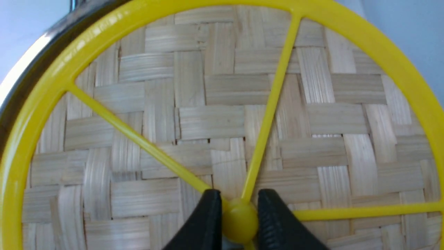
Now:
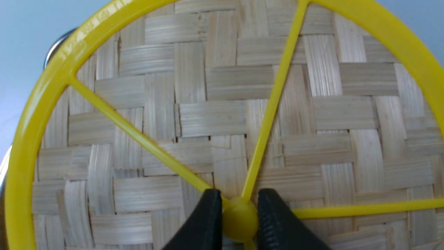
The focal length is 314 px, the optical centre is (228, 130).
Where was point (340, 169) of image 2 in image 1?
moved
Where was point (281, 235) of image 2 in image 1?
on the gripper
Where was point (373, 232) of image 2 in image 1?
moved
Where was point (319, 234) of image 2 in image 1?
moved
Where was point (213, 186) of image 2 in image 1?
moved
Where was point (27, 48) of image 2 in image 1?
out of view
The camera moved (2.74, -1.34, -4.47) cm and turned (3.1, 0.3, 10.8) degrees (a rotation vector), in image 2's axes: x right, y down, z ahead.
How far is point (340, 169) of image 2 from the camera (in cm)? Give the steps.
Same point in image 1: it moved, so can't triangulate
Estimated depth ≈ 12.3 cm
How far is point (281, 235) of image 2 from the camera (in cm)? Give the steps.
Same point in image 1: it moves with the camera, so can't triangulate
Estimated depth ≈ 8.2 cm
